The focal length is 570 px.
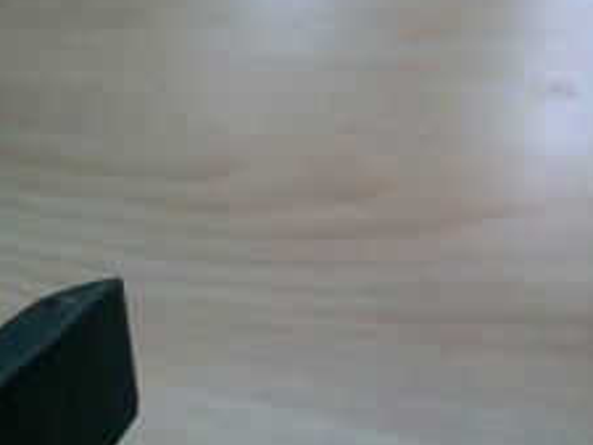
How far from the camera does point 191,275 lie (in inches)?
7.06

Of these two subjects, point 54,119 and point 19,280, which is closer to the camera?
point 19,280

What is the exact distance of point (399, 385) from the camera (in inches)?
5.55

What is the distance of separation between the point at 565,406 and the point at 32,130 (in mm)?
223

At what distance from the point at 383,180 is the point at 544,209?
0.053 metres

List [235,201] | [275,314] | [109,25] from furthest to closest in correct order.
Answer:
[109,25] > [235,201] > [275,314]

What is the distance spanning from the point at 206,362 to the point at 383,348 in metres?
0.048

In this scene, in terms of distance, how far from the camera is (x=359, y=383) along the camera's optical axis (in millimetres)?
144

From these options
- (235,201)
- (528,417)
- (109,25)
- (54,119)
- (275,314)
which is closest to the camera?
(528,417)

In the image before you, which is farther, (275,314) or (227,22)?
(227,22)

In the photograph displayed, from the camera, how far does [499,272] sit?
0.159 m

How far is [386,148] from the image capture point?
0.205 meters

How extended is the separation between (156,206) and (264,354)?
7.4 cm

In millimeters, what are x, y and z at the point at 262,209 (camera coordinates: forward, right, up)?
(194, -11, 4)

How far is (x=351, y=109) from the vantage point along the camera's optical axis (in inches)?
8.86

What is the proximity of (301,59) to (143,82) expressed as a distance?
2.71 inches

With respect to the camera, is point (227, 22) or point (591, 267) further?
point (227, 22)

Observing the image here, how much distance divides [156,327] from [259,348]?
0.032 meters

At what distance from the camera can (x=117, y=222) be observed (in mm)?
201

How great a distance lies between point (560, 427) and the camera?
4.95 inches

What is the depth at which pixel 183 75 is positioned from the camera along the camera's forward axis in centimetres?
26.0

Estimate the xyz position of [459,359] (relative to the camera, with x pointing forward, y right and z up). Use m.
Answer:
(0.143, 0.043, -0.036)

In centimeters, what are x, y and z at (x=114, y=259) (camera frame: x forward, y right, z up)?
(19.0, -5.7, -1.2)
